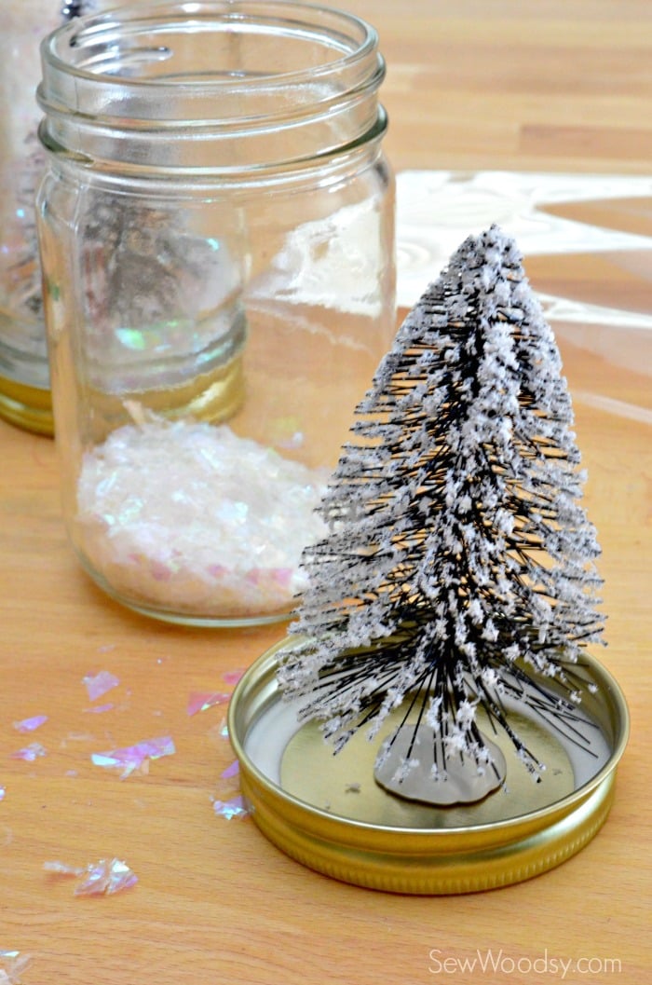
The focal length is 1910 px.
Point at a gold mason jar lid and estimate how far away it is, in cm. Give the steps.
Pixel: (406, 829)
Edge pixels: (240, 785), (610, 806)
Size in the image = √((610 - 240)² + (806 - 785)²) = 371 px
Real size ≈ 6.7 cm
Distance = focal length × real size / size in the image = 1910 × 6.7 / 371 = 34.5 cm
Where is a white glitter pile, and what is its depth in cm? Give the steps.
Pixel: (197, 520)
Edge pixels: (79, 493), (315, 540)
Size in the image = √((315 - 79)² + (540 - 493)²) = 241 px
Real size ≈ 5.3 cm
Distance = focal length × real size / size in the image = 1910 × 5.3 / 241 = 42.0 cm
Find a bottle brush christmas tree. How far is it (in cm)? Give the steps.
Pixel: (452, 541)
Edge pixels: (421, 798), (495, 226)
Size in the image = √((495 - 421)² + (798 - 226)²) = 577 px
Real size ≈ 10.1 cm
Distance = focal length × real size / size in the image = 1910 × 10.1 / 577 = 33.4 cm
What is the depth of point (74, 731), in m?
0.39
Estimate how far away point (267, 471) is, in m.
0.44
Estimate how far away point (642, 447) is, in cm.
49.1
